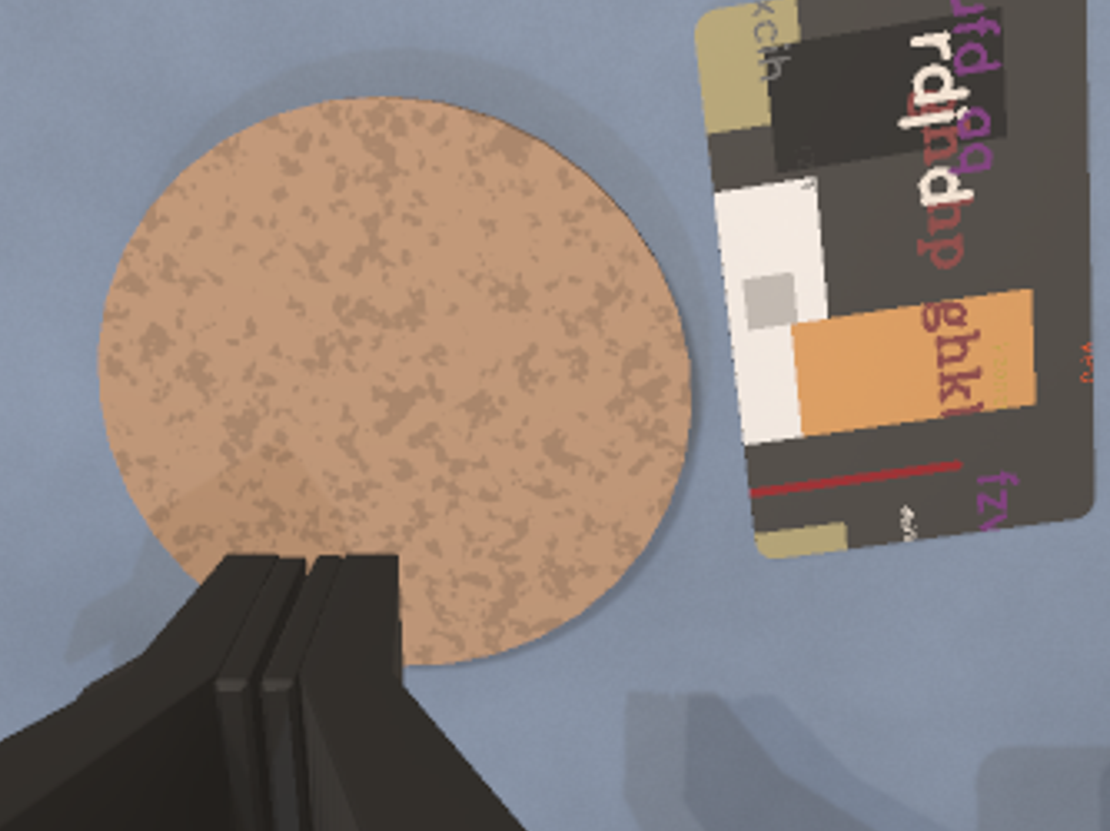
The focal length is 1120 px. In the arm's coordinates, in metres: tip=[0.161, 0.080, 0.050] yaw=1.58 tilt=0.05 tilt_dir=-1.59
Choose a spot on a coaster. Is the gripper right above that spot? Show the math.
Coaster: pixel (400, 367)
Going straight down, the gripper lands at: (440, 391)
Error right in the picture ~ -0.006 m
Error up in the picture ~ 0.003 m
Picture right, in the arm's axes = (cos(yaw), sin(yaw)) = (cos(1.58), sin(1.58)) = (-0.009, 1.000)
Picture up, in the arm's axes = (-sin(yaw), cos(yaw)) = (-1.000, -0.009)
Move = error right * picture right + error up * picture up = -0.006 * (-0.009, 1.000) + 0.003 * (-1.000, -0.009) = (-0.003, -0.006) m
Target = tip + move = (0.161, 0.080) + (-0.003, -0.006) = (0.158, 0.074) m
Length of the move = sqrt((-0.003)**2 + (-0.006)**2) = 0.007 m
Lined up (within 0.02 m)? 0.007 < 0.02, so yes
